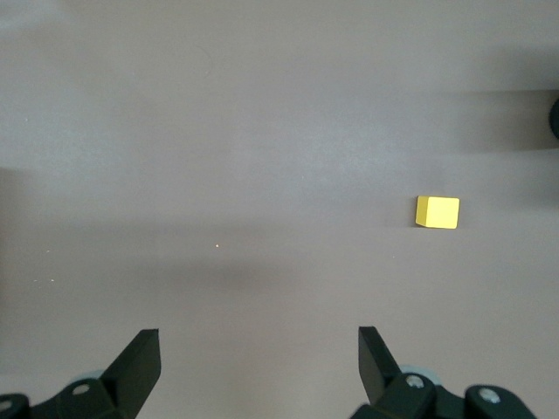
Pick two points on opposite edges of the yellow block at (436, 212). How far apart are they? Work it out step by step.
True size: about 4.8 cm
Edge pixels: (436, 227), (438, 197)
Size in the image = sqrt((438 - 436)^2 + (227 - 197)^2) = 30 px
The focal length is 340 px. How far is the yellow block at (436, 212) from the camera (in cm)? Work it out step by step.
Depth = focal length * true size / size in the image = 340 * 4.8 / 30 = 54.4 cm
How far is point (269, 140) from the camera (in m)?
0.588
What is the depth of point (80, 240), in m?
0.614
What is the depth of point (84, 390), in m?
0.102
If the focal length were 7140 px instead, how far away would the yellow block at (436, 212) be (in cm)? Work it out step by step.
Depth = focal length * true size / size in the image = 7140 * 4.8 / 30 = 1142.4 cm
